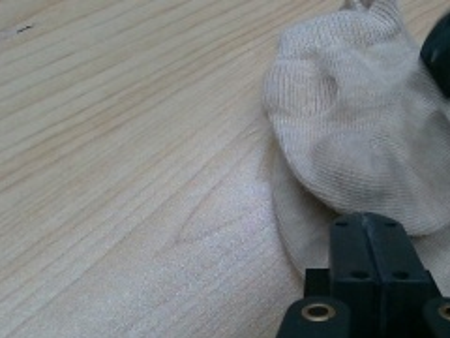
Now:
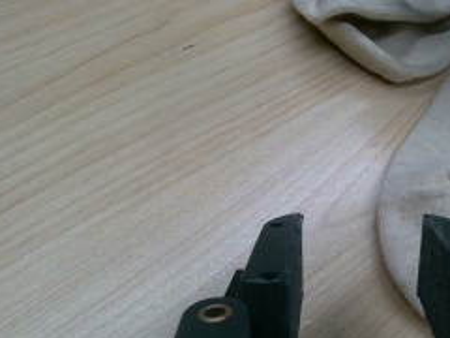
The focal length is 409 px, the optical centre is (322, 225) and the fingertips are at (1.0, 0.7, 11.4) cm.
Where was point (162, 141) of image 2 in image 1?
out of view
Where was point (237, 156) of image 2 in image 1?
[74, 161]
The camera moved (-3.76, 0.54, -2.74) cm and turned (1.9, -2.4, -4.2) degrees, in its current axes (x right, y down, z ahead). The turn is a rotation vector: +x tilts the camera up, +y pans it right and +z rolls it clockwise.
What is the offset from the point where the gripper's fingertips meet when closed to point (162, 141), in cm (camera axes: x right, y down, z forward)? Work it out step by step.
Match in image 1: out of view, so can't triangulate
Depth by eye ≈ 15.8 cm
Right of the camera = (x - centre x) × depth / focal length = (162 - 322) × 15.8 / 409 = -6.2 cm
Down from the camera = (y - centre y) × depth / focal length = (141 - 225) × 15.8 / 409 = -3.2 cm
From the fingertips = (right, down, depth) - fingertips = (-6.2, -3.2, 15.8) - (1.0, 0.7, 11.4) = (-7.2, -3.9, 4.4) cm
Is that point where the fingertips would close? no
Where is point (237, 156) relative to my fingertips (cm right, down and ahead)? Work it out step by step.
Match in image 1: (74, 161)
Lens distortion: small
With the camera's turn undone = (74, 161) rotated by (-1.9, 2.4, 4.2) degrees = (103, 159)
Shift in x = 103 - 237 = -134 px
Pixels from centre = 103 - 322 = -219 px
Depth = (focal length × move right - pixels from centre × move ahead) / shift = (409 × (-3.76) - (-219) × (-2.74)) / (-134) = (-1537.84 - 600.06) / (-134) = -2137.9 / (-134) = 16.0 cm
Right of the camera = (x - centre x) × depth / focal length = (237 - 322) × 16.0 / 409 = -3.3 cm
Down from the camera = (y - centre y) × depth / focal length = (156 - 225) × 16.0 / 409 = -2.7 cm
From the fingertips = (right, down, depth) - fingertips = (-3.3, -2.7, 16.0) - (1.0, 0.7, 11.4) = (-4.3, -3.4, 4.6) cm
Is that point where the fingertips would close? no
